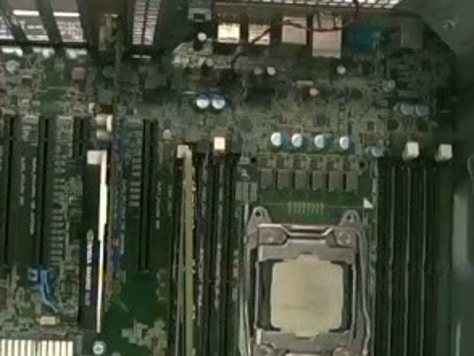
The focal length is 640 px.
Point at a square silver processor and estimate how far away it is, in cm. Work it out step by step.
Position in the image: (303, 271)
Edges: (242, 293), (368, 293)
Apparent size = 368 - 242 = 126 px
Actual size: about 7.6 cm
Distance = focal length * actual size / apparent size = 640 * 7.6 / 126 = 38.6 cm
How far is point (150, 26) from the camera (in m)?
0.338
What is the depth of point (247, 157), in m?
0.386
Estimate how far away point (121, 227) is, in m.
0.380
